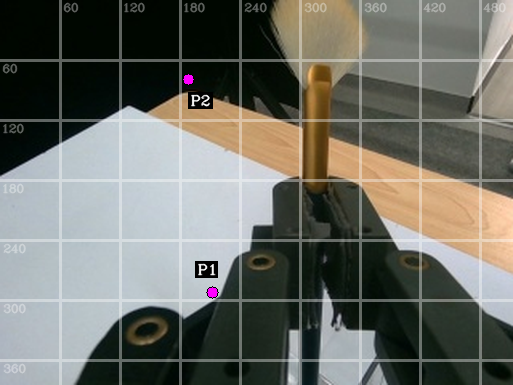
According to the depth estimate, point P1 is 259 mm from the camera.
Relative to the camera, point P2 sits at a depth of 1208 mm.
